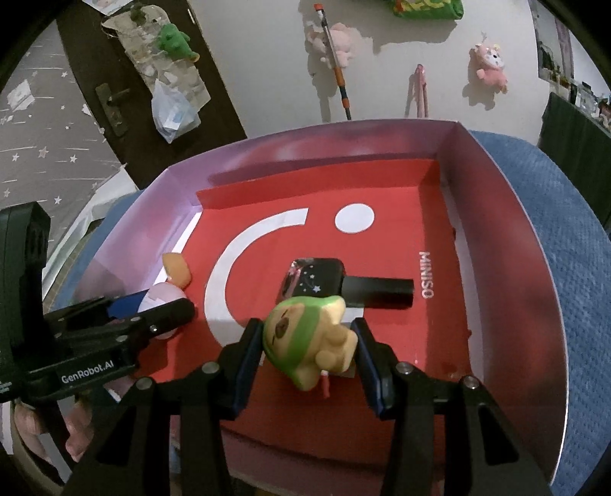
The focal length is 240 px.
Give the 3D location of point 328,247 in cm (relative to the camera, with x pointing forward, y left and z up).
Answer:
(17.7, -1.7, 1.3)

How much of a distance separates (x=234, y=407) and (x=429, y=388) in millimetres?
66

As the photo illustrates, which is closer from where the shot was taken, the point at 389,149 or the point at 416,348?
the point at 416,348

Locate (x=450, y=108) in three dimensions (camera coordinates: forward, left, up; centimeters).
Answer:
(81.5, -72.5, 78.4)

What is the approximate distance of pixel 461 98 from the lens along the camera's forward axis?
2.430 ft

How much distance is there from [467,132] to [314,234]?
0.480 feet

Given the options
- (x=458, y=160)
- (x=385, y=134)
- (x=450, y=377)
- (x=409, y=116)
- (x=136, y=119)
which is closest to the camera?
(x=450, y=377)

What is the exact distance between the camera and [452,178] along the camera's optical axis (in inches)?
6.21

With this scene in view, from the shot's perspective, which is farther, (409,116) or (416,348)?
(409,116)

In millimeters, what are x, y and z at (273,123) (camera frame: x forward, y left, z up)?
(1217, 193, 851)

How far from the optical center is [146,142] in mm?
694

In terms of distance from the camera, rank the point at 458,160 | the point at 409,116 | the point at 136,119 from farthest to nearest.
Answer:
the point at 409,116, the point at 136,119, the point at 458,160

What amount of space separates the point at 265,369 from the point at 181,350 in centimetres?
7.5

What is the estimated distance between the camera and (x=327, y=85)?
94.4 cm

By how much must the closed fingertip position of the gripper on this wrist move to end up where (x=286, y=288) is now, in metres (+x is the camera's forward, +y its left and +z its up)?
(0.011, 0.013, 0.022)

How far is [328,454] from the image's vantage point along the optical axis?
0.090 m

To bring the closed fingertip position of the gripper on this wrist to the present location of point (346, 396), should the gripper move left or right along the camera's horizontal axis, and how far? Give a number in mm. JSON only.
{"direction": "right", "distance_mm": 20}

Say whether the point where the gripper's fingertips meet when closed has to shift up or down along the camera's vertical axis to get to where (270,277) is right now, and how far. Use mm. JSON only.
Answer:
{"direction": "up", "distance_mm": 27}

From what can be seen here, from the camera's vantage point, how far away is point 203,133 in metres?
0.989

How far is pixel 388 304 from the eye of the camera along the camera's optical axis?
5.05 inches

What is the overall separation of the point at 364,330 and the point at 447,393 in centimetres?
4.8

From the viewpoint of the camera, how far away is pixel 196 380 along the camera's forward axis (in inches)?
2.65

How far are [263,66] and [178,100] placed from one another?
1.761 ft

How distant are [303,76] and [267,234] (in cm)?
119.2

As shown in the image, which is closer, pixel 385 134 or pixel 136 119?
pixel 385 134

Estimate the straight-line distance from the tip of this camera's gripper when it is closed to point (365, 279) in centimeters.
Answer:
4.4

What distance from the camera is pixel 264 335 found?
10.8 centimetres
